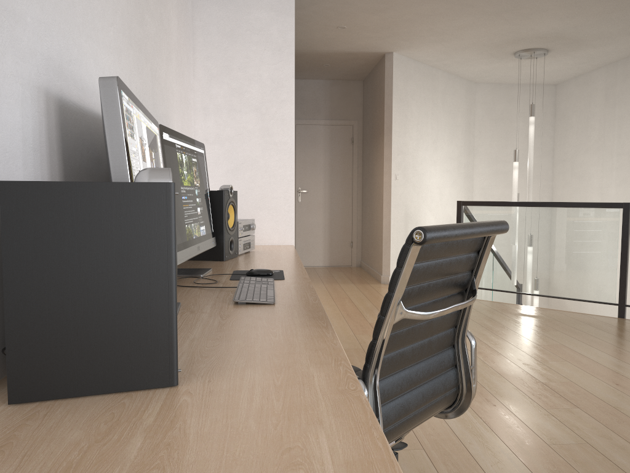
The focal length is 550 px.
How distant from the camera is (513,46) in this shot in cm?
603

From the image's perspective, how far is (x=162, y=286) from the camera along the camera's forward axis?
856mm

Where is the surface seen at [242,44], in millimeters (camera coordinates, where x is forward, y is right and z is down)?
(3242, -433, -1143)

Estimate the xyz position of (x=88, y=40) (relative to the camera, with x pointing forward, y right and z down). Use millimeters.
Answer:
(1353, -562, -484)

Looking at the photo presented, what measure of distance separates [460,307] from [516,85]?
7.57 metres

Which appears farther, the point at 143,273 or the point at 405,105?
the point at 405,105

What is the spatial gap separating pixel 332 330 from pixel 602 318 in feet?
14.0

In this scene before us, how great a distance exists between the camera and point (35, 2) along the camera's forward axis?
105cm

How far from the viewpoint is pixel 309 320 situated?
52.9 inches

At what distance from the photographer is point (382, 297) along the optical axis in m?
5.64

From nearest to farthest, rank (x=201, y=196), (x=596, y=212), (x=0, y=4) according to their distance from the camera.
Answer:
(x=0, y=4) → (x=201, y=196) → (x=596, y=212)

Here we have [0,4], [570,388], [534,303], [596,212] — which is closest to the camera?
[0,4]

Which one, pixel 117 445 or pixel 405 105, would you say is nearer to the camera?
pixel 117 445

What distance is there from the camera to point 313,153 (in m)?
7.88

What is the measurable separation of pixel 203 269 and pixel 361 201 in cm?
594

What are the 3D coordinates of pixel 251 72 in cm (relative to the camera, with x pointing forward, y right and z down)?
(326, -38, -98)

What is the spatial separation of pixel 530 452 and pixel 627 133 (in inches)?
217

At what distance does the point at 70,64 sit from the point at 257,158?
2081mm

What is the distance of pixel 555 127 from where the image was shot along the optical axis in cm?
813

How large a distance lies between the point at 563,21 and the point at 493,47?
3.16ft

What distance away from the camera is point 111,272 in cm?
83

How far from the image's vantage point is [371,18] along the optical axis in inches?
200

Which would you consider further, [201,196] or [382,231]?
[382,231]
